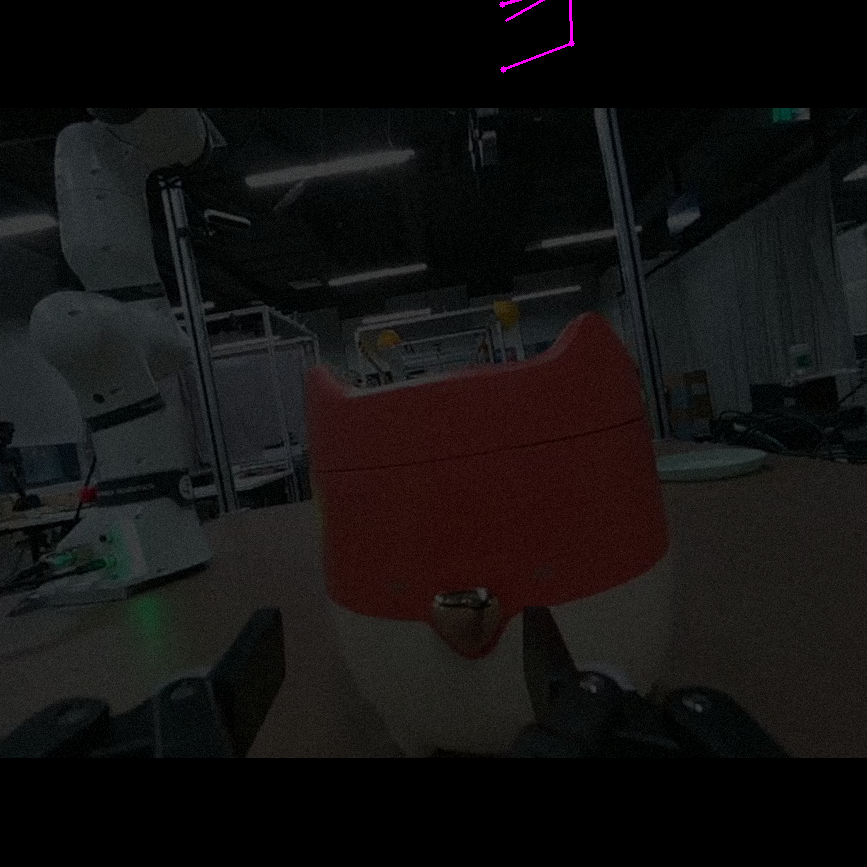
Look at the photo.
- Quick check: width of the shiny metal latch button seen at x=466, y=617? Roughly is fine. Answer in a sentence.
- My estimate is 27 mm.
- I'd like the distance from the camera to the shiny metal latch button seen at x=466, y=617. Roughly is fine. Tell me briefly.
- Close to 191 mm.
